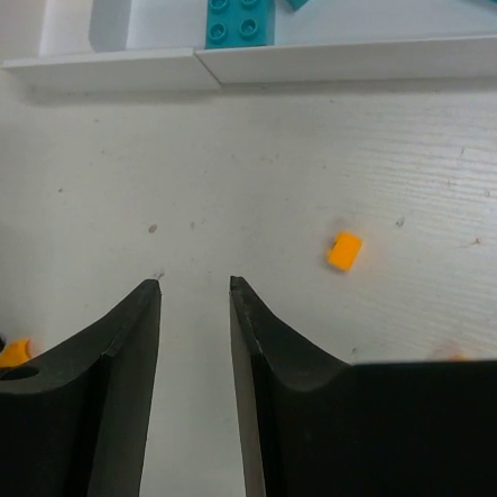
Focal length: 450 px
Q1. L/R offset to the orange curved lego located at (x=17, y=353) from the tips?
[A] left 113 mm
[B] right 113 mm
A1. [A] left 113 mm

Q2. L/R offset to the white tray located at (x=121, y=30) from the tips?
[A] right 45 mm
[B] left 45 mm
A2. [B] left 45 mm

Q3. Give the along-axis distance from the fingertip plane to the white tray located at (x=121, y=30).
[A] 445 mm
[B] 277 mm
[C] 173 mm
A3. [C] 173 mm

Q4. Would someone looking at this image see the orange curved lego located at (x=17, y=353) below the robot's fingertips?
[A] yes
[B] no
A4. [A] yes

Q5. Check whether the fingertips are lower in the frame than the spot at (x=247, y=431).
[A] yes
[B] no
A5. [B] no

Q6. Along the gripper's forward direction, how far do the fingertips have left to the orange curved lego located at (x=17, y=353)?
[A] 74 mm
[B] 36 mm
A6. [B] 36 mm

